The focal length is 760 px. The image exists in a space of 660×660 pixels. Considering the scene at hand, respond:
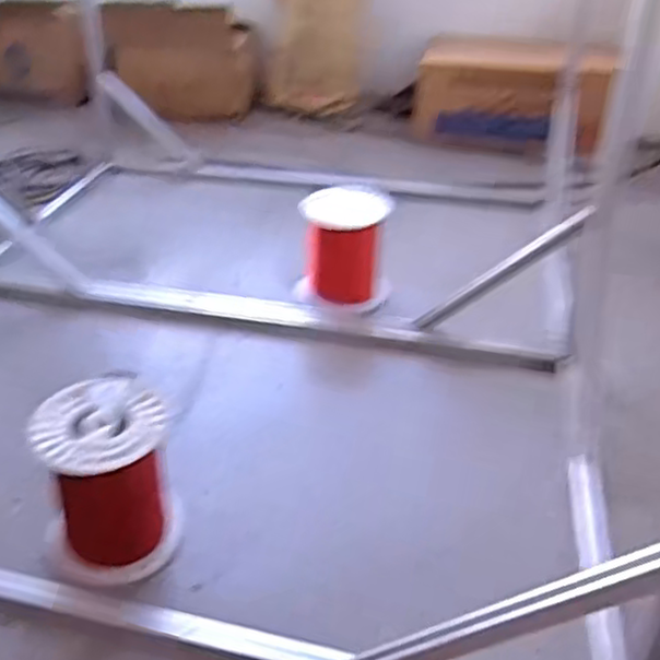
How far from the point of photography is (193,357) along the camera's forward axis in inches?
61.58

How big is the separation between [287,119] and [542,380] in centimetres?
164.3

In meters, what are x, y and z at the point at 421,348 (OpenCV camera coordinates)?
(0.195, 0.037, 1.691)

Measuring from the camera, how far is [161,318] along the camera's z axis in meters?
1.723

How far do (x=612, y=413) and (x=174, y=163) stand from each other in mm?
1534

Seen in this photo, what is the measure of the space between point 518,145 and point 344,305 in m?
1.225

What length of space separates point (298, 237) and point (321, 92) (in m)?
1.075

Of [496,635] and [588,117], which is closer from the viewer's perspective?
[496,635]

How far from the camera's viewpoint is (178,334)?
1.656 meters

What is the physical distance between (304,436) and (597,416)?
514 millimetres

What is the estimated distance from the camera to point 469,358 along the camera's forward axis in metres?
1.660

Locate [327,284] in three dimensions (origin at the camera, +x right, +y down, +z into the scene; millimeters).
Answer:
(-9, -105, 1725)

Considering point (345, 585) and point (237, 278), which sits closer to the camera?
point (345, 585)

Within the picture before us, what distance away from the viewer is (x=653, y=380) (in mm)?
1327

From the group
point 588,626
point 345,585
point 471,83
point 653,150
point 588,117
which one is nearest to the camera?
point 588,626

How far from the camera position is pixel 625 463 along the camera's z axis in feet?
4.355

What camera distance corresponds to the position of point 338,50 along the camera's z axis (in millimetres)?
2755

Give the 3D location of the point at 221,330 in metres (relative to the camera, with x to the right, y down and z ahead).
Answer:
(-0.246, 0.000, 1.686)

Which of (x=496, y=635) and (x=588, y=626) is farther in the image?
(x=588, y=626)

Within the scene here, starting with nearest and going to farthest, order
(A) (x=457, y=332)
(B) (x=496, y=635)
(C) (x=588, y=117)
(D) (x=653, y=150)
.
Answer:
(B) (x=496, y=635)
(A) (x=457, y=332)
(C) (x=588, y=117)
(D) (x=653, y=150)

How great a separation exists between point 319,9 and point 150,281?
141.9cm

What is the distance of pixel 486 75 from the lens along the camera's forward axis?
2641 mm

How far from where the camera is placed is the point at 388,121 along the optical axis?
283.7 cm
